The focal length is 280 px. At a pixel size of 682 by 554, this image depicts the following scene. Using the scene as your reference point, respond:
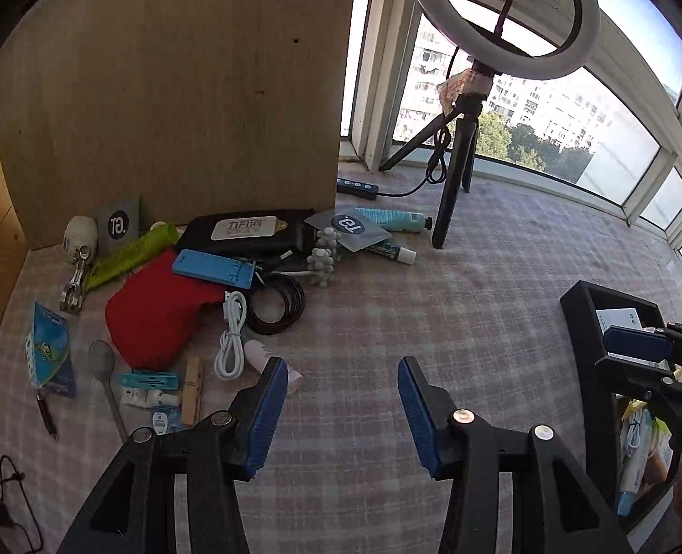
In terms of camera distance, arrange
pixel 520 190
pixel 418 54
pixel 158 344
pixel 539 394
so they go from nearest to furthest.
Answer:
pixel 158 344 < pixel 539 394 < pixel 418 54 < pixel 520 190

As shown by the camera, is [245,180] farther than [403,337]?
Yes

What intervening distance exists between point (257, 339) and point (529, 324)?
299 mm

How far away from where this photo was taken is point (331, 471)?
0.178 m

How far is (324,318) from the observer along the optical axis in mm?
256

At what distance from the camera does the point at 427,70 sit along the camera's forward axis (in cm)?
32.5

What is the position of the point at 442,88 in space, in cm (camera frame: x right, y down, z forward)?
(10.4, -19.9, 23.2)

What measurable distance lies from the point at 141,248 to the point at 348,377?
0.810 feet

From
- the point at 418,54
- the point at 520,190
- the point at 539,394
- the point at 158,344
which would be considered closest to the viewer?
the point at 158,344

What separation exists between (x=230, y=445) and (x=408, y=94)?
1.526ft

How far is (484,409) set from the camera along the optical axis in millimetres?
215

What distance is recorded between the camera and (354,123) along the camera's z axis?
0.383 m

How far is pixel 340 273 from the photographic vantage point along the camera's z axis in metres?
0.288

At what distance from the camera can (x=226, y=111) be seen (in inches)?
8.98

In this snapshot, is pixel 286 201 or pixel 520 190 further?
pixel 520 190

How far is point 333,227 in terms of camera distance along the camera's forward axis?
0.947 ft

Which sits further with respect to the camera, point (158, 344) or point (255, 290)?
point (255, 290)

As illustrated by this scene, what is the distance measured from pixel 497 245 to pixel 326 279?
9.67 inches

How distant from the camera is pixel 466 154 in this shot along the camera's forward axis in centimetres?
27.4

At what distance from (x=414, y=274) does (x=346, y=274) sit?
0.244 feet

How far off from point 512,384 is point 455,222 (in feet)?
0.736

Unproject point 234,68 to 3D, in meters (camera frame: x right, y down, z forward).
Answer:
(-0.102, -0.201, 0.200)

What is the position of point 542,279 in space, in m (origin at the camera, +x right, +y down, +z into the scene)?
(0.281, 0.001, 0.319)
